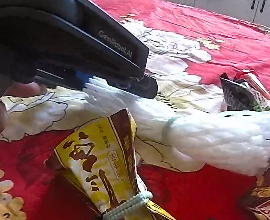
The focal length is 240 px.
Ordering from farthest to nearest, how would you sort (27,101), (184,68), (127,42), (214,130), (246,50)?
(246,50), (184,68), (27,101), (214,130), (127,42)

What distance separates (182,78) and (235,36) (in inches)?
10.36

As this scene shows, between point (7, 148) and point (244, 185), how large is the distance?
174 mm

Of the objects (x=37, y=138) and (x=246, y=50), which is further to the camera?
(x=246, y=50)

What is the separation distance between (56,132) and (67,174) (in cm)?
6.3

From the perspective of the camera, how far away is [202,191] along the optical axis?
5.45 inches

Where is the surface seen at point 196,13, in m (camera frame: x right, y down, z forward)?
(0.150, -0.262, 0.566)

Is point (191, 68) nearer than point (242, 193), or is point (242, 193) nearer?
point (242, 193)

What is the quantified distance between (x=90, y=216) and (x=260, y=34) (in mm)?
554

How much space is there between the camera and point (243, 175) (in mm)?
148

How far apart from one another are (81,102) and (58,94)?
2.6cm

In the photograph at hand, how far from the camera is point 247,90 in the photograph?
0.16 metres

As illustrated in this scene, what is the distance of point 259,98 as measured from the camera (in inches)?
6.32

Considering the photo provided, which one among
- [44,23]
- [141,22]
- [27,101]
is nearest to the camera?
[44,23]

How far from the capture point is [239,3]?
1360mm

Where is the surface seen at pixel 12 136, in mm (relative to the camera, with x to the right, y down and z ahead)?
(-96, 16, 165)

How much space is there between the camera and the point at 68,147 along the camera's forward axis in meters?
0.12

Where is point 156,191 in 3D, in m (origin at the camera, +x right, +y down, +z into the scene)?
(0.013, 0.050, 0.138)

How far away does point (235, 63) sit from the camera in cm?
30.8

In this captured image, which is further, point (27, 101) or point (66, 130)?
point (27, 101)

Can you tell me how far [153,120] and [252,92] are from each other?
3.03 inches

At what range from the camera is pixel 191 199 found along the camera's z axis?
0.13 meters

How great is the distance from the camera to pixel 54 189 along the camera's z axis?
0.13 m
